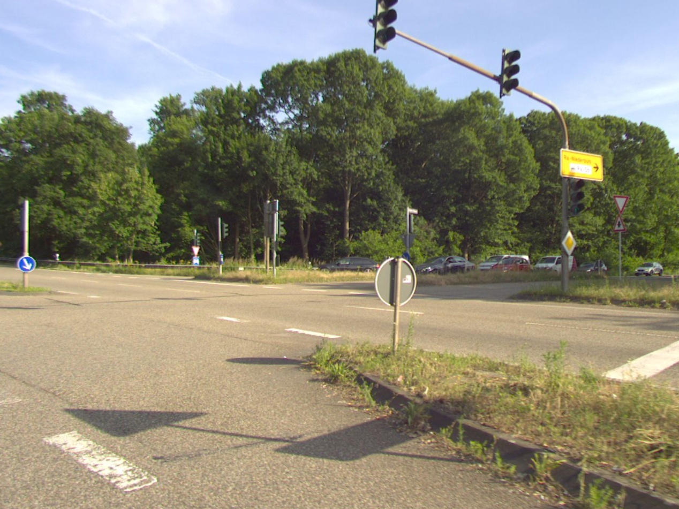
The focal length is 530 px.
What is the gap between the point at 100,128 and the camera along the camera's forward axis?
64.0 m

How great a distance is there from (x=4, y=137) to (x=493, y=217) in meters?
56.7

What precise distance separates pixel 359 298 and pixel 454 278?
9.31 meters

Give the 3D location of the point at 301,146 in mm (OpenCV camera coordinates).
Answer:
(-4310, -12413, 63814)

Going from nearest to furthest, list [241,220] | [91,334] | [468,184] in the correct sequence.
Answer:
[91,334]
[468,184]
[241,220]

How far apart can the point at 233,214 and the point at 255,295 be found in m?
42.3

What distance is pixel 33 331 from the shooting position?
1119cm

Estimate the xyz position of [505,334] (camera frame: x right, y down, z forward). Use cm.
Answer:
(291, 137, 910)

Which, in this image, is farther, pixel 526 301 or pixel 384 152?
pixel 384 152

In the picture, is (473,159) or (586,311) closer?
(586,311)

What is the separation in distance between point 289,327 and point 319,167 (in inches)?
1940

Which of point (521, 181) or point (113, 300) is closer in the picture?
point (113, 300)

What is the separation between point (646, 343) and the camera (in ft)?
25.6

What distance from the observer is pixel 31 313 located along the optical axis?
47.2 feet

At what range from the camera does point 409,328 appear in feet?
33.6

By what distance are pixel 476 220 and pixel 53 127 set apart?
154 feet

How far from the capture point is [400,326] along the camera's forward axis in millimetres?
10645

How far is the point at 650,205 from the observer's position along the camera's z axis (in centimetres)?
7380

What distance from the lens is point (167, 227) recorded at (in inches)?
2338

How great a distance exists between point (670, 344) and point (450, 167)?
58.4m

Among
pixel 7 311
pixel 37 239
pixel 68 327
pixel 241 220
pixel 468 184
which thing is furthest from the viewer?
pixel 37 239

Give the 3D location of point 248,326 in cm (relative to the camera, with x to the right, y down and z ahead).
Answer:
(-182, 142, 1116)

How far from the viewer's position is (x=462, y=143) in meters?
58.4
